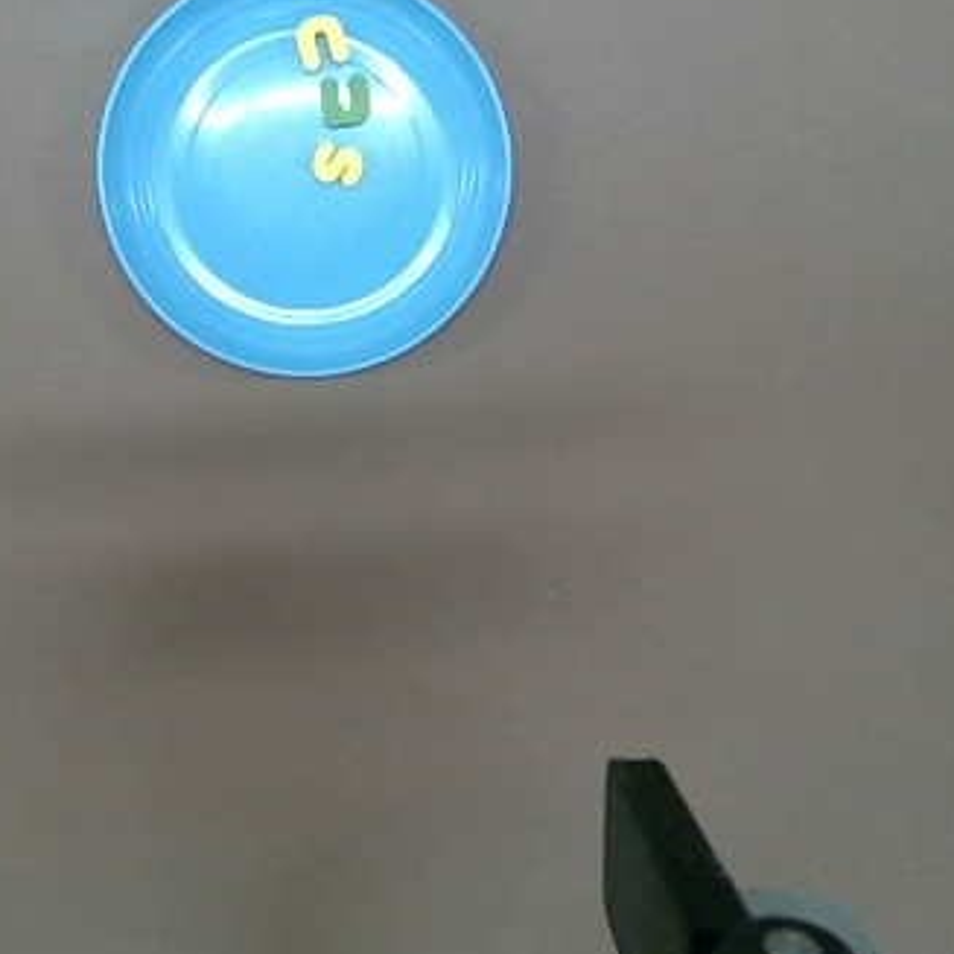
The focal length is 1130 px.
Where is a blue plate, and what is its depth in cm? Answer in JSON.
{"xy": [208, 229], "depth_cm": 55.9}
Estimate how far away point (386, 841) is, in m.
0.620
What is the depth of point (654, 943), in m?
0.125
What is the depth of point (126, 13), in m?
0.548
